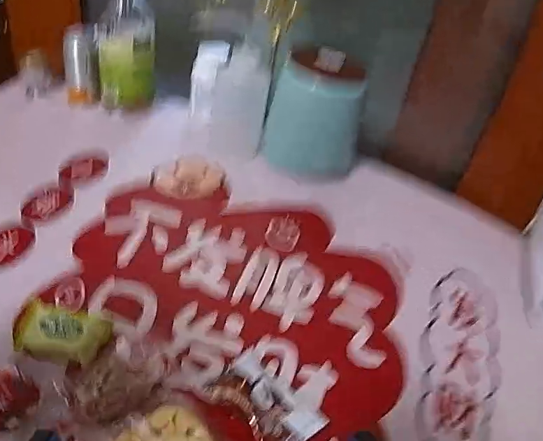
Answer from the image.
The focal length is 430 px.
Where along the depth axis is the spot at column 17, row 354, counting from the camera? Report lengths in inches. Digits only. 10.9
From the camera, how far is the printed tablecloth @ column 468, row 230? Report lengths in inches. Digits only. 19.8
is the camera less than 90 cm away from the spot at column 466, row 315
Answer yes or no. yes
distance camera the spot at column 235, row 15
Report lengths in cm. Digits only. 53.5
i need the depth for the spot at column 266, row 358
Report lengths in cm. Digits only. 32.1
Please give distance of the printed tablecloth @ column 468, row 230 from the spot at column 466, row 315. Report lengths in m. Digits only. 0.144
